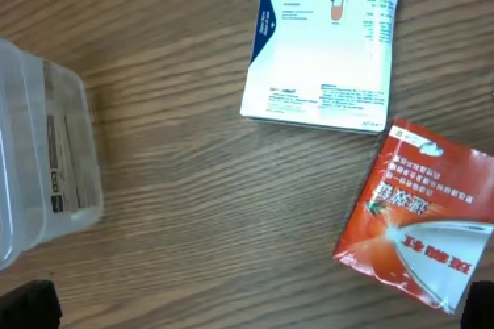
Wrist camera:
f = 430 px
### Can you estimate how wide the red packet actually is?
6.8cm, roughly.

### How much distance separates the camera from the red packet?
22.8cm.

